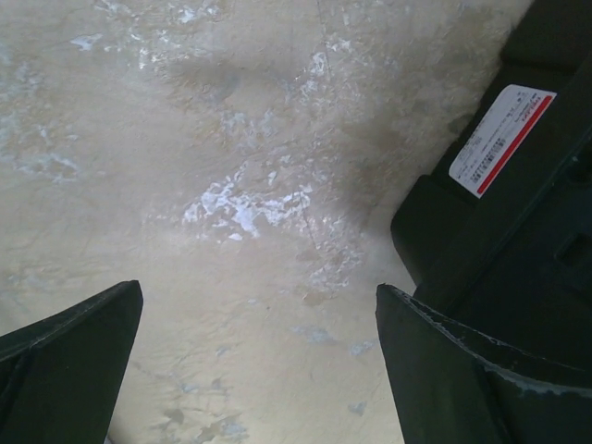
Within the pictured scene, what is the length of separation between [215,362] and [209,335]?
27 mm

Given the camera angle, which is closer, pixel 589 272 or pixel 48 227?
pixel 589 272

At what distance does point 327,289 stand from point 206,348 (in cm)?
10.3

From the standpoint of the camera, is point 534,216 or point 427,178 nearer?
point 534,216

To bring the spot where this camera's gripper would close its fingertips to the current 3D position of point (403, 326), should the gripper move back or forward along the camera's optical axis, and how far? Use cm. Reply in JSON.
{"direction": "back", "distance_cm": 3.1}

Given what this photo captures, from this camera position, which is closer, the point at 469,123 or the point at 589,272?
the point at 589,272

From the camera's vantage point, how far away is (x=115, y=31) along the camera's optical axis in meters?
0.20

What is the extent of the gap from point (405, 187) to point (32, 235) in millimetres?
238

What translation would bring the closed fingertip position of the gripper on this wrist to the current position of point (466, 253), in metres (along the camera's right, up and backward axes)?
(0.084, 0.012, -0.017)

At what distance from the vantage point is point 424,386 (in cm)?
10.0

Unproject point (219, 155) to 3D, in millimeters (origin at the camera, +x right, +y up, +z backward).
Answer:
(-45, 39, -234)

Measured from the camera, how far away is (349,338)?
0.31 meters

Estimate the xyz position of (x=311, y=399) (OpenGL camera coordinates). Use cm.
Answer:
(1.3, -14.9, -33.5)

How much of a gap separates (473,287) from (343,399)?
220 mm

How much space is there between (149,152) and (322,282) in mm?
144

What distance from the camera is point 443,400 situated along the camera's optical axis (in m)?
0.09

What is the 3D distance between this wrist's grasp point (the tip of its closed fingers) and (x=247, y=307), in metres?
0.14

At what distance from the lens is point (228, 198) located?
9.72 inches

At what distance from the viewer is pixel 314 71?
0.22 meters

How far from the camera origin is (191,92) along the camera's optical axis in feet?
0.71

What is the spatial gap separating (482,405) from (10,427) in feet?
0.29

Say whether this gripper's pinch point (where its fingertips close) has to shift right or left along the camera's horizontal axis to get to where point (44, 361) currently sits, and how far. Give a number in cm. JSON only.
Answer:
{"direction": "left", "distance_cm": 3.9}

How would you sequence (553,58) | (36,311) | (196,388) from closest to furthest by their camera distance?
(553,58)
(36,311)
(196,388)

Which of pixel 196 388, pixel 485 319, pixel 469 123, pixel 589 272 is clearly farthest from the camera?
pixel 196 388

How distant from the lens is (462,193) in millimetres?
216

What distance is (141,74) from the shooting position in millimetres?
210

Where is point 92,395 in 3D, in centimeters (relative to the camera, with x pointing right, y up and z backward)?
(-5.5, -4.7, -10.5)
